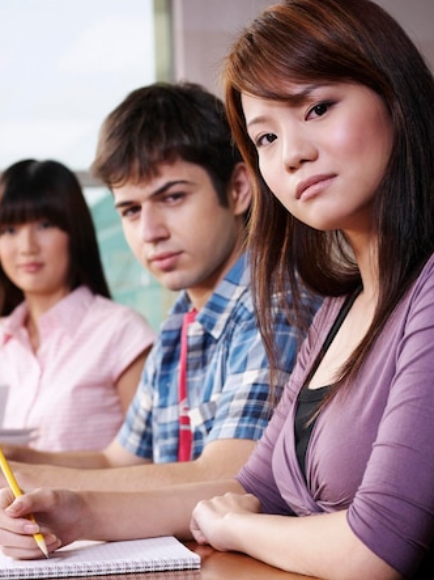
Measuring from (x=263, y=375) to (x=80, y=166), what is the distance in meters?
2.77

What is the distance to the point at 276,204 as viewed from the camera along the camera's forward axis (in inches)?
58.5

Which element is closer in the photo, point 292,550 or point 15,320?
point 292,550

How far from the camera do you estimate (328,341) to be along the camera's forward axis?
140 cm

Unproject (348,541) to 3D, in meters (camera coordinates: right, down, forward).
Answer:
(0.12, 0.22, 0.97)

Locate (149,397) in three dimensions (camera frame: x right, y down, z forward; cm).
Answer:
(-13, 21, 213)

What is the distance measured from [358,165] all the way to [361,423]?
287 millimetres

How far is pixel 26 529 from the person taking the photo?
1.10 m

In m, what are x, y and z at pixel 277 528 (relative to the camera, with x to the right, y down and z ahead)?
(0.06, 0.23, 1.06)

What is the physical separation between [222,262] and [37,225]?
1005mm

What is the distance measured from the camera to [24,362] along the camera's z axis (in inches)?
113

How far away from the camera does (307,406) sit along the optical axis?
131 cm

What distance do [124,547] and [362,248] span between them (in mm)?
459

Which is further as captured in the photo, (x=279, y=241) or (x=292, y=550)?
(x=279, y=241)

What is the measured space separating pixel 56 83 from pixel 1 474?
3.06 metres

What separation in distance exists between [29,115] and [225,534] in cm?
337

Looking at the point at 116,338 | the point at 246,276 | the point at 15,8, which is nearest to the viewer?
the point at 246,276

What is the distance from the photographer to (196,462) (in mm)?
1652

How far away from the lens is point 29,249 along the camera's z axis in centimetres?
289

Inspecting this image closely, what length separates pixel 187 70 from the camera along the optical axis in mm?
4368

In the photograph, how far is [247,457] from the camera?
1.64 m

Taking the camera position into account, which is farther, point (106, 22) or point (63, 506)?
point (106, 22)

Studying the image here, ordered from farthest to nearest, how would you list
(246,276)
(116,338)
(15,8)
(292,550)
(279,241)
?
1. (15,8)
2. (116,338)
3. (246,276)
4. (279,241)
5. (292,550)
